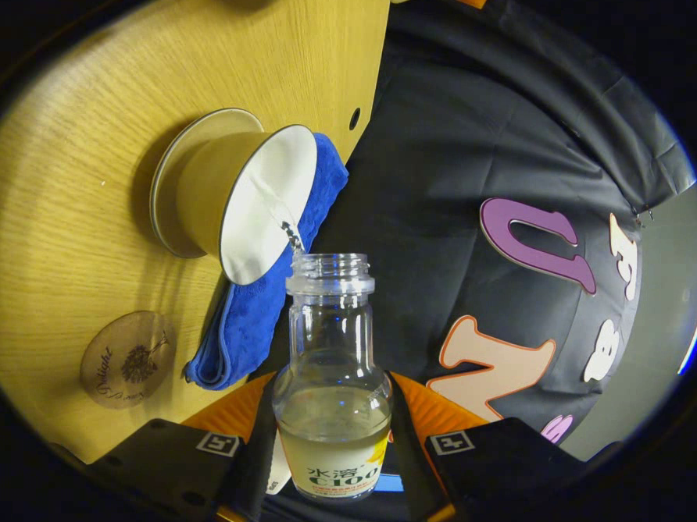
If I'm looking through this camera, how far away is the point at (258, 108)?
0.159m.
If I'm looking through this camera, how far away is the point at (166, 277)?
0.146m.
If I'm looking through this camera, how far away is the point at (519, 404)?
0.444m.
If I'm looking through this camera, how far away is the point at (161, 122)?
0.083m.
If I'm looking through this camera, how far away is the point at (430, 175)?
0.514m.
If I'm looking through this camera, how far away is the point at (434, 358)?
0.518m.
